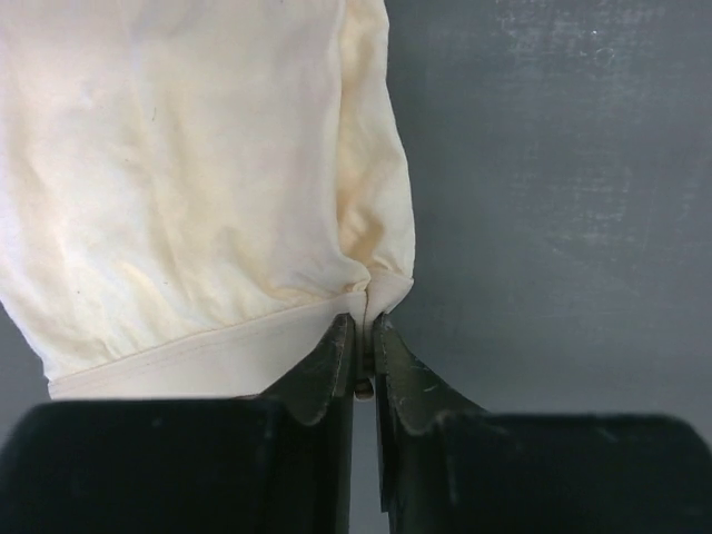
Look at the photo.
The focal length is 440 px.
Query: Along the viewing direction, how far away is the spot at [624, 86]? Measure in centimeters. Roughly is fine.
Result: 12
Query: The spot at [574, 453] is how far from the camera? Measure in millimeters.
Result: 31
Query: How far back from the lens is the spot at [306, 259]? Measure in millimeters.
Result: 150
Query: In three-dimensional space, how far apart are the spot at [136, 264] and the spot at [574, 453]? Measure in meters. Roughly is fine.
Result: 0.16
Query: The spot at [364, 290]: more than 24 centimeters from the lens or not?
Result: No.
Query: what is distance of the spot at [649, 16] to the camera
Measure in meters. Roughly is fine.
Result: 0.12
